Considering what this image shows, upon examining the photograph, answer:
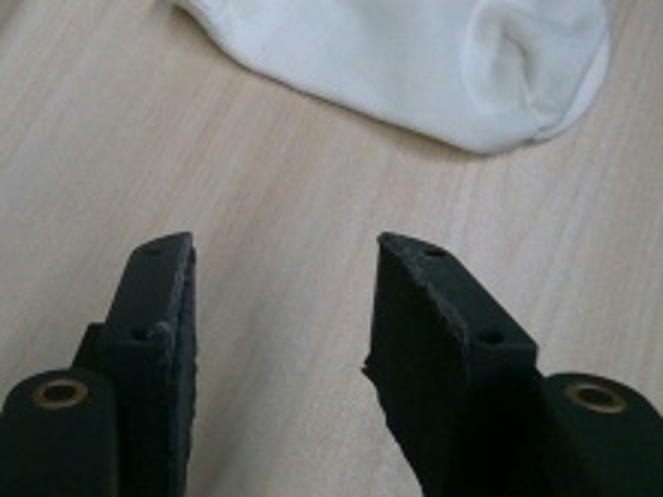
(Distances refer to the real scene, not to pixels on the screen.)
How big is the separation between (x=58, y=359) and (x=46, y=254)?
24 millimetres

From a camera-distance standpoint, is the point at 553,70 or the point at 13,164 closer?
the point at 13,164

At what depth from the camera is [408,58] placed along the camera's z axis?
0.595 feet

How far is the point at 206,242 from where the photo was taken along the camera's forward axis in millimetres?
152

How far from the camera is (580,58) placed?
0.614ft

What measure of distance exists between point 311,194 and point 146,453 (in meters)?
0.099

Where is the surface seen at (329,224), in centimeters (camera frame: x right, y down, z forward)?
(-0.1, -0.6, 16.3)

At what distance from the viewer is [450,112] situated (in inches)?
7.06

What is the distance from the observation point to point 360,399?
0.152m

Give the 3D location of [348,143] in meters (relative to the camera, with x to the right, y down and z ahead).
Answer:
(0.004, -0.027, 0.171)

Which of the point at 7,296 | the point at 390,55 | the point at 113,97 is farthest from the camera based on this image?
the point at 390,55

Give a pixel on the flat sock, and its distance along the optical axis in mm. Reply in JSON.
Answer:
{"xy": [405, 4], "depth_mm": 184}

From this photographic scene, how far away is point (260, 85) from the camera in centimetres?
16.8

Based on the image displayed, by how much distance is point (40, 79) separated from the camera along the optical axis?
5.95 inches

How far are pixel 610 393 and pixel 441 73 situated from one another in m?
0.124

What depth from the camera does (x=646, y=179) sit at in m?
0.193

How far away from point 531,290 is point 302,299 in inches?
2.32

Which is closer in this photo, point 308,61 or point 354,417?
point 354,417
